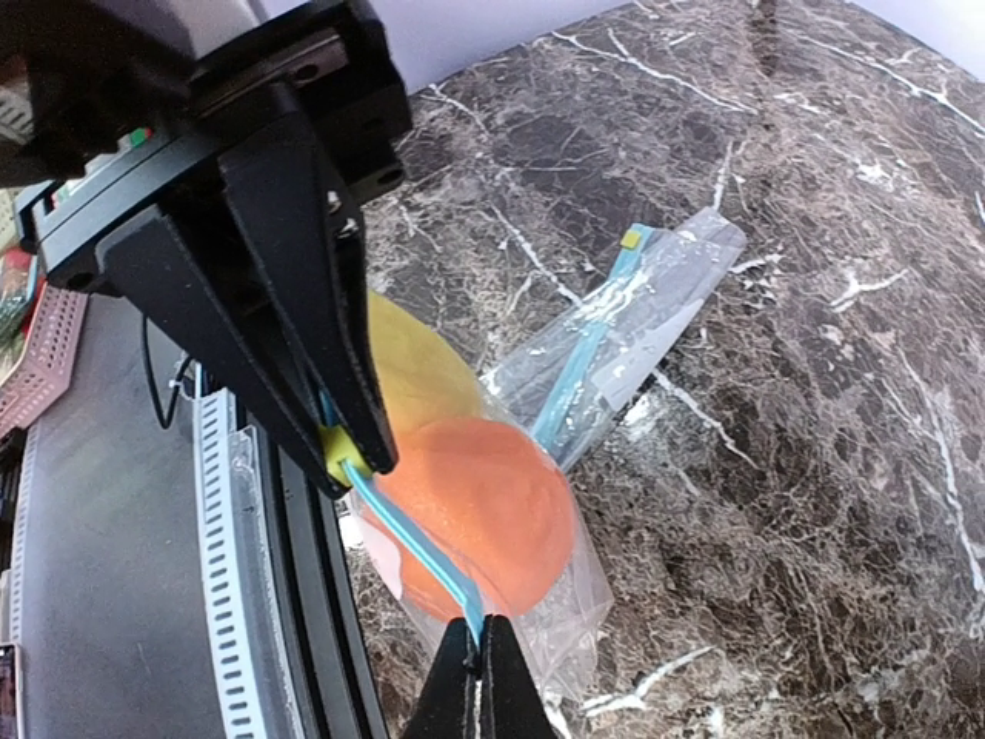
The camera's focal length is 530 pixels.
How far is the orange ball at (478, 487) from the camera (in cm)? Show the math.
Actual span: about 6.4 cm
Edges: (421, 430), (562, 570)
Apparent span = sqrt((562 - 421)^2 + (570 - 430)^2) = 199 px
Depth = focal length * actual span / apparent span = 530 * 6.4 / 199 = 17.0 cm
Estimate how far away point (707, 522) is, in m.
0.248
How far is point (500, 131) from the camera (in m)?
0.464
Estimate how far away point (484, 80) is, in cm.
52.5
